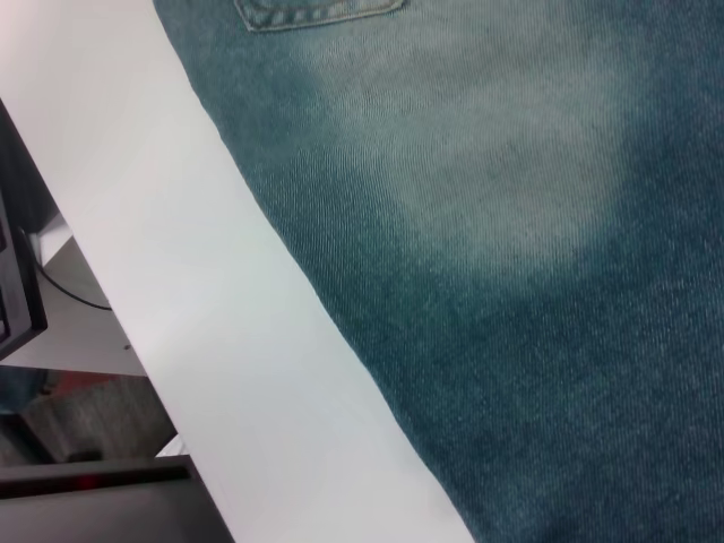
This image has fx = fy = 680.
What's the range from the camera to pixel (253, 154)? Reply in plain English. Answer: 283mm, roughly.
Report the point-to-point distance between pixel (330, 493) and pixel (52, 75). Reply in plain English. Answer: Around 258mm, point to point.
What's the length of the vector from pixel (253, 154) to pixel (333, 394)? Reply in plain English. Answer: Approximately 105mm.
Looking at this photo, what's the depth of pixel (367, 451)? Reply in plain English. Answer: It's 238mm away.
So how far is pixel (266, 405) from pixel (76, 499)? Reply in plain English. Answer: The distance is about 273mm.
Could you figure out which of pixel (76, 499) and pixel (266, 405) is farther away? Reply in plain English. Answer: pixel (76, 499)
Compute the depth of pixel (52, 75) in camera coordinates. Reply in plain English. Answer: Pixel (52, 75) sits about 354mm away.
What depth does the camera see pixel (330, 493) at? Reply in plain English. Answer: It's 242mm away.
